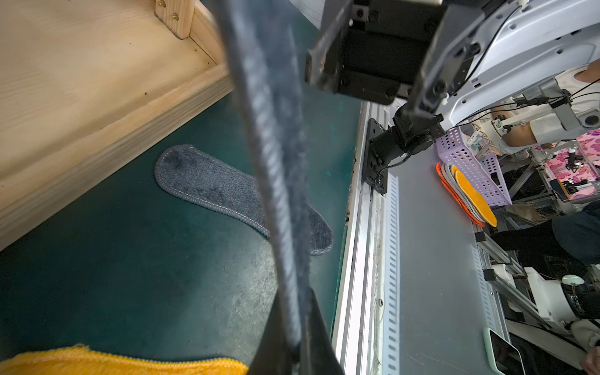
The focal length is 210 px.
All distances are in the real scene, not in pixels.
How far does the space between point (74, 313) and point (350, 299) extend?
1.001ft

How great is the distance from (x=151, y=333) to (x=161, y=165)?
15.4 centimetres

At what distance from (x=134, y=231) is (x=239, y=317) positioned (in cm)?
13.6

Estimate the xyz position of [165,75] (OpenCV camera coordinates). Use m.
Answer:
(-0.174, -0.130, 0.278)

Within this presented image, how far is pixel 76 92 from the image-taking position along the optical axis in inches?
8.53

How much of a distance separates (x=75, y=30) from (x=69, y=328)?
0.287 metres

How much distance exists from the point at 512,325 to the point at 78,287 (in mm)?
1117

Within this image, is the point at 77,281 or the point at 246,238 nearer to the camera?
the point at 77,281

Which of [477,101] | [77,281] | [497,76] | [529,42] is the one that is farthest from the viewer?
[477,101]

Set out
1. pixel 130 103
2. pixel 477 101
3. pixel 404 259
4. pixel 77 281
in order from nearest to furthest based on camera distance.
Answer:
1. pixel 77 281
2. pixel 130 103
3. pixel 477 101
4. pixel 404 259

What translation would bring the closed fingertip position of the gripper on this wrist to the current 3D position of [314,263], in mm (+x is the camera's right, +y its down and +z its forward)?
(26, 63, 211)

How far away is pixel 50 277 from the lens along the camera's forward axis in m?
0.166

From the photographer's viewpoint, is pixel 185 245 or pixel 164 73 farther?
pixel 164 73

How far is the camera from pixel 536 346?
0.661m

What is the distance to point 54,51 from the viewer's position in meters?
0.219

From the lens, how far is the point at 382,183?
46.8 cm

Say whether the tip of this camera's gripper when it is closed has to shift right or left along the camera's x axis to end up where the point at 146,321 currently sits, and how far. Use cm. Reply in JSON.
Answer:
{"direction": "left", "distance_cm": 13.4}

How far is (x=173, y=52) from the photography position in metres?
0.298

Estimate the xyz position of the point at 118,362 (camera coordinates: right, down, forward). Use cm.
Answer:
(-14.2, 13.6, 16.8)

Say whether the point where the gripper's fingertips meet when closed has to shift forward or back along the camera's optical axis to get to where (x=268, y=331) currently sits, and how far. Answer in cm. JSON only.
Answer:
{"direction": "back", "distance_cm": 2.8}

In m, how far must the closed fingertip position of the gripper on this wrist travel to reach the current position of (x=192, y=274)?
0.170

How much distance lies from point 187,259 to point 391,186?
441mm

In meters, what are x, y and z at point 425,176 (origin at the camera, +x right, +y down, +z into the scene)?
(0.382, -0.013, 0.623)

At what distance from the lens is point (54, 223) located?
0.586 ft

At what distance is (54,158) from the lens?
0.155 m

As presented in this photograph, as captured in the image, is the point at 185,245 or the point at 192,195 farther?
the point at 192,195

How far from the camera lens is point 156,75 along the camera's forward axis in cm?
27.2
